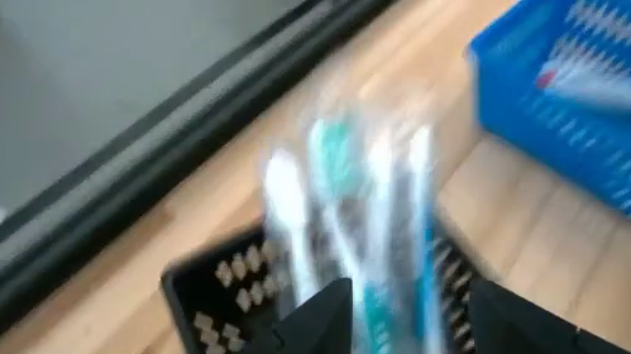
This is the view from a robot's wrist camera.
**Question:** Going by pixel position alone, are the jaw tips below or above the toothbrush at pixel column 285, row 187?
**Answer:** Below

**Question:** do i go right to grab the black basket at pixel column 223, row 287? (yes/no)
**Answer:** No

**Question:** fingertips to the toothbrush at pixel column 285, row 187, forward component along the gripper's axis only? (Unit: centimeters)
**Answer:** 5.5 centimeters

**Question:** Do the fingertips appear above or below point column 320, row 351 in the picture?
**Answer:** Above

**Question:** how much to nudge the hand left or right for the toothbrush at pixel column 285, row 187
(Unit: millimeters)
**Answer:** Left: 45 millimeters

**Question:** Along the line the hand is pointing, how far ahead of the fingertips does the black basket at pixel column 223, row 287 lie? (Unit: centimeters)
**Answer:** 5.1 centimeters

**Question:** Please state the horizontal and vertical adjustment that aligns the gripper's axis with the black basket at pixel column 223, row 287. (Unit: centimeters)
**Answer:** Left: 7.2 centimeters, then down: 2.3 centimeters

